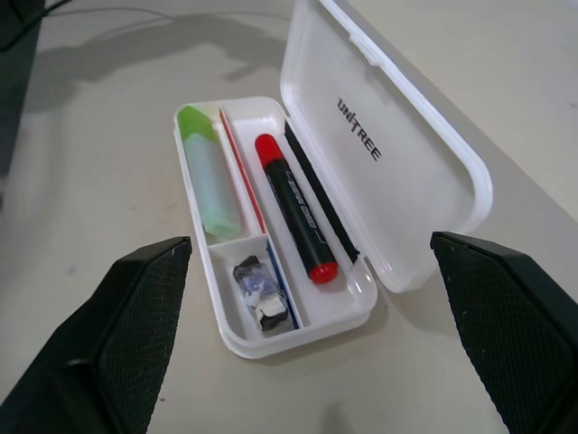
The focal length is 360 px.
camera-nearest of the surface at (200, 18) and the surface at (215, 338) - The surface at (215, 338).
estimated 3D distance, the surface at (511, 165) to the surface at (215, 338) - 30 cm.
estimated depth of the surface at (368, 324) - 21 cm.
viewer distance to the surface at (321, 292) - 21 cm.
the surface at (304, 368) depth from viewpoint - 19 cm.
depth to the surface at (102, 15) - 41 cm.
